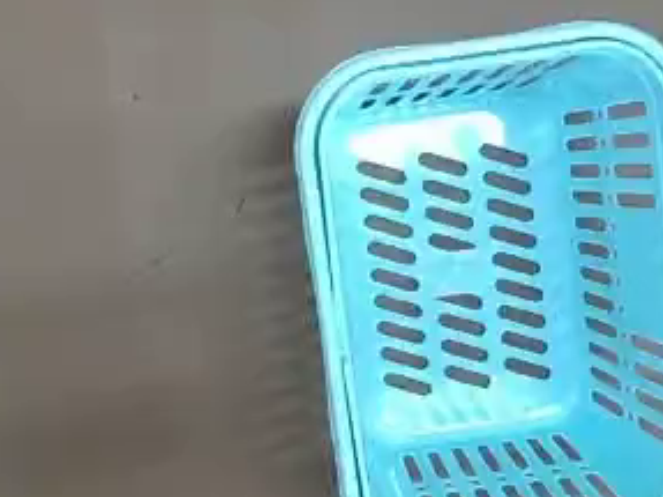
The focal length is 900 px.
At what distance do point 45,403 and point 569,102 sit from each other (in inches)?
15.47

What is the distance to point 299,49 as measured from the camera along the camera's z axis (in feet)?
1.93

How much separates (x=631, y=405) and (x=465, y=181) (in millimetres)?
172

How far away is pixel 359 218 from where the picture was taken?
59.5cm

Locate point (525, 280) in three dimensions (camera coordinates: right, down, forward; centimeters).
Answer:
(12.7, 2.2, 60.7)

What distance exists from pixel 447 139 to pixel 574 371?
17.5 centimetres

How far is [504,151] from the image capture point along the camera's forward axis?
1.961ft

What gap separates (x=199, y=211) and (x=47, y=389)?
0.526 feet

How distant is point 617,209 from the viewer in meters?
0.53

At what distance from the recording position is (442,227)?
0.60 metres

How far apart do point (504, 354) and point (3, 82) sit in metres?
0.38

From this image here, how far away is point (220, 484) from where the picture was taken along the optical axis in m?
0.61

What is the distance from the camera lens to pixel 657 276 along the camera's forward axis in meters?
0.49

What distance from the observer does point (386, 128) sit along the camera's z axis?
590mm

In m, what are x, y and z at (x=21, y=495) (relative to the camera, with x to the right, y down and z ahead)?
(-0.214, 0.171, 0.598)

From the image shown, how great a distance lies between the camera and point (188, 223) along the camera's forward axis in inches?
23.33

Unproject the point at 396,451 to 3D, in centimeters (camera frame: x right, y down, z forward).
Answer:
(4.2, 13.5, 59.8)

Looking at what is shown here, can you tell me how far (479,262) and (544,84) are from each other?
0.12 metres
